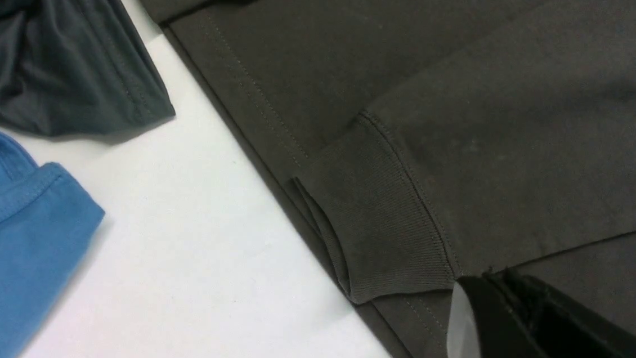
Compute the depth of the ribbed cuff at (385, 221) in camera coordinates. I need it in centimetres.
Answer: ~26.9 centimetres
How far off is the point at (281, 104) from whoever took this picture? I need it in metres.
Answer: ~0.282 metres
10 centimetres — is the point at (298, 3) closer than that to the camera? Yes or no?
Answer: No
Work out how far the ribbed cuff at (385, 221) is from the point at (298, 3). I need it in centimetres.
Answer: ~13.1 centimetres
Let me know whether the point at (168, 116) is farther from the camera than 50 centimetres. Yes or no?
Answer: No
